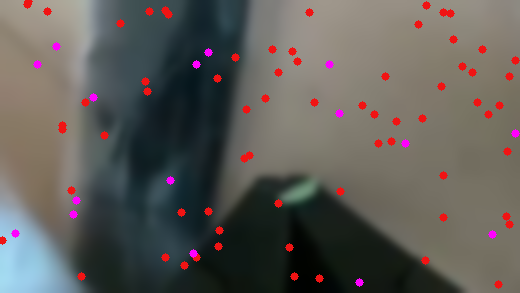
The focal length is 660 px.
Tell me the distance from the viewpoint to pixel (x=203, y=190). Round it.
About 0.11 meters

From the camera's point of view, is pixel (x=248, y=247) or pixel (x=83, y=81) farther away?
Pixel (x=83, y=81)

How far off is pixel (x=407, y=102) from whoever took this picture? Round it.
About 0.10 meters

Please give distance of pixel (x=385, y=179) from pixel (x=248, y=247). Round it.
About 0.03 meters

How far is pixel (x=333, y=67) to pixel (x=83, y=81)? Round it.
About 0.04 meters

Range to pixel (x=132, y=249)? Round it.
About 0.12 meters

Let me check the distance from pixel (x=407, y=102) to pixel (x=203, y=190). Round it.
About 0.04 meters

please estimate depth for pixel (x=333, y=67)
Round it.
About 0.10 meters

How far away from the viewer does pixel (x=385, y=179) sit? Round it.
About 0.10 meters

